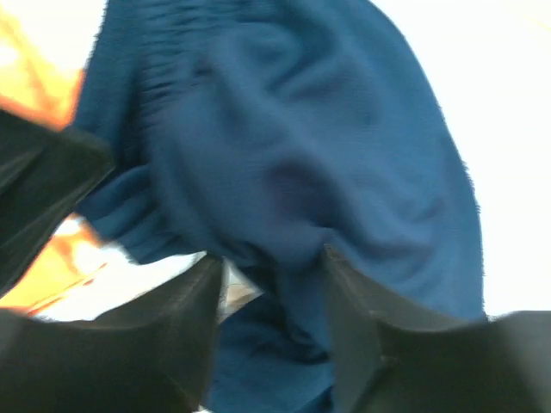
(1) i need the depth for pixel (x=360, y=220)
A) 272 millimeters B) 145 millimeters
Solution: B
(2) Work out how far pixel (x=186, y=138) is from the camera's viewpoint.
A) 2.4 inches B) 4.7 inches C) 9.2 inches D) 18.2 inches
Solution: B
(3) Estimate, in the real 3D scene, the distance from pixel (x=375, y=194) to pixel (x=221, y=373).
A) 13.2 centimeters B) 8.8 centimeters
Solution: A
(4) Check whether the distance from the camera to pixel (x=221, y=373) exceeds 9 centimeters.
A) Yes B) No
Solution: A
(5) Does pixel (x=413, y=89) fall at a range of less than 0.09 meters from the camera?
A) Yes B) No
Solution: B
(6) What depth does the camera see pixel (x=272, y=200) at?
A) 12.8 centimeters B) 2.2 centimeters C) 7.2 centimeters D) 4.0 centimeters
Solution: A
